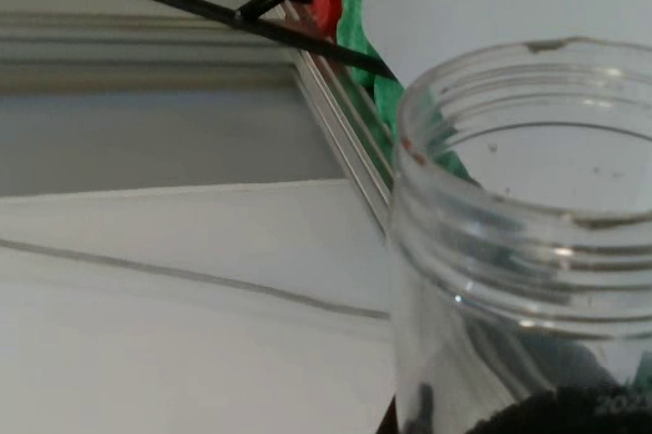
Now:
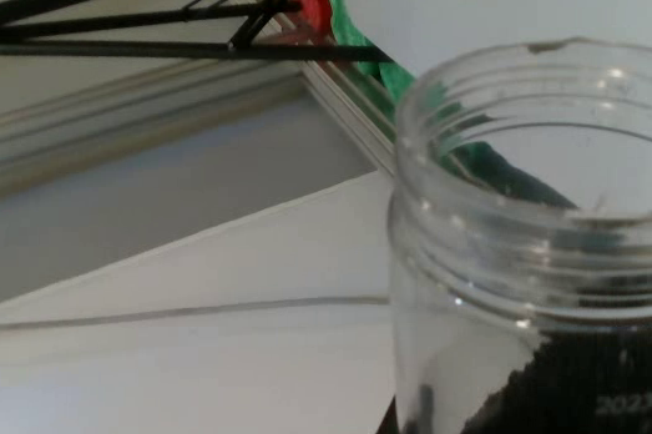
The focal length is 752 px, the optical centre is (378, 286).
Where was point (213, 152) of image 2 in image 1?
[186, 115]
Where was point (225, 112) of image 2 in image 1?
[207, 80]
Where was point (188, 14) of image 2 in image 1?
out of view
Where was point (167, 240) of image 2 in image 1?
[117, 188]
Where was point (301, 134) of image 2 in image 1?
[278, 122]
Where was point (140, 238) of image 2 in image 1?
[89, 179]
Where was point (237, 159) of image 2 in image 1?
[208, 128]
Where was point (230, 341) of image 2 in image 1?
[157, 304]
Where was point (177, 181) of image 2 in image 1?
[142, 133]
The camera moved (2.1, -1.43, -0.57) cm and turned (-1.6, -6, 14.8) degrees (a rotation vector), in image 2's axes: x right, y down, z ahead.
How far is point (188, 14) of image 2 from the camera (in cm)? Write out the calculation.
Same point in image 1: out of view, so can't triangulate
Depth by eye ≈ 99.6 cm
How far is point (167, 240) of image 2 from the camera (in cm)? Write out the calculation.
Same point in image 1: (117, 188)
Lens distortion: small
Corrected for the turn = (117, 188) rotated by (1.6, 6, -14.8) degrees = (183, 228)
Disparity in x = 183 - 167 = 16 px
Pixels from centre = 183 - 378 = -195 px
Depth = (focal length · move right - pixels from centre · move ahead) / disparity = (752 · 2.1 - (-195) · (-0.57)) / 16 = (1579.2 - 111.15) / 16 = 1468.05 / 16 = 91.8 cm
